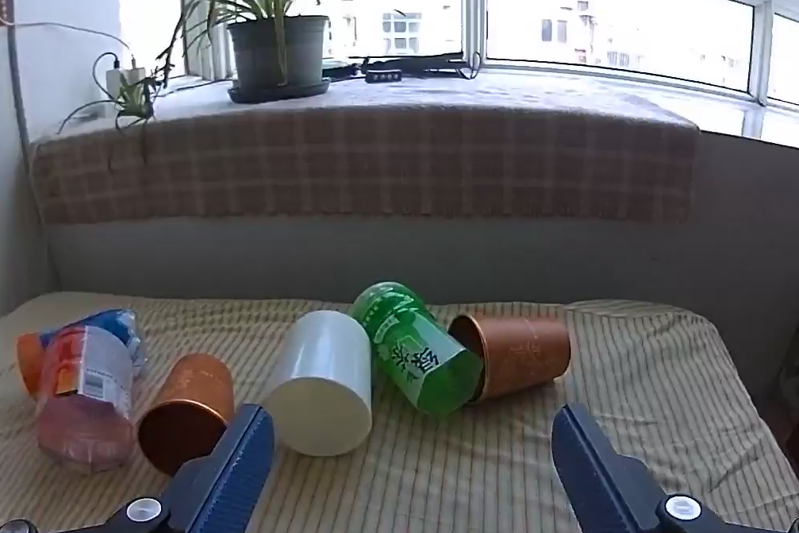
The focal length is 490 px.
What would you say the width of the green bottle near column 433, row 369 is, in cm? 5.2 cm wide.
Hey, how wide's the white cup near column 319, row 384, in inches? The white cup near column 319, row 384: about 2.7 in.
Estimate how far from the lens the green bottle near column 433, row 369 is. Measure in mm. About 332 mm.
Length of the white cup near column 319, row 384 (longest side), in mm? Somewhere around 107 mm.
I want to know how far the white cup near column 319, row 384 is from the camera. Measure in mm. About 298 mm from the camera.
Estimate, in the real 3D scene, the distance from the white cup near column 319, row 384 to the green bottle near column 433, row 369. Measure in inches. About 3.2 in apart.
